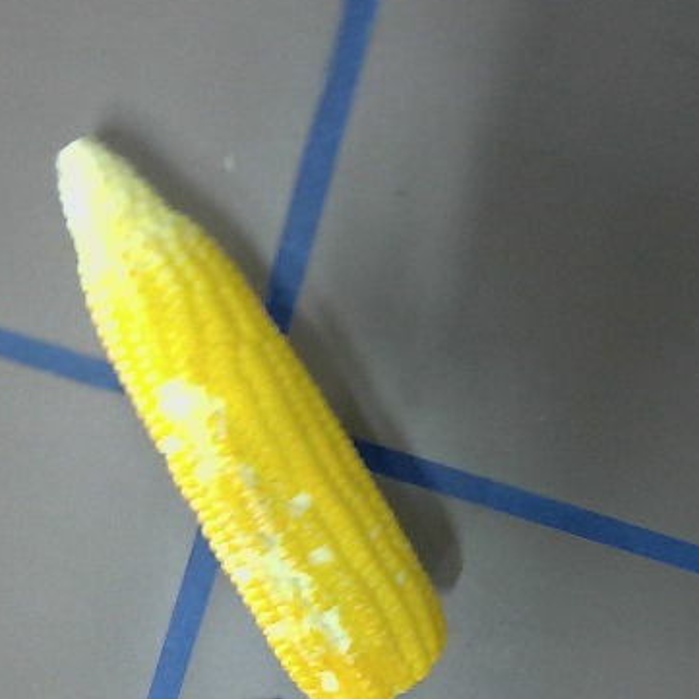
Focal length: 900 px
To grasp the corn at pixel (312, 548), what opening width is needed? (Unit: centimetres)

4.6 cm

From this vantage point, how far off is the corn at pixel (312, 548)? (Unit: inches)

10.1 in

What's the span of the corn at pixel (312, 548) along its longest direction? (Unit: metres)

0.184 m

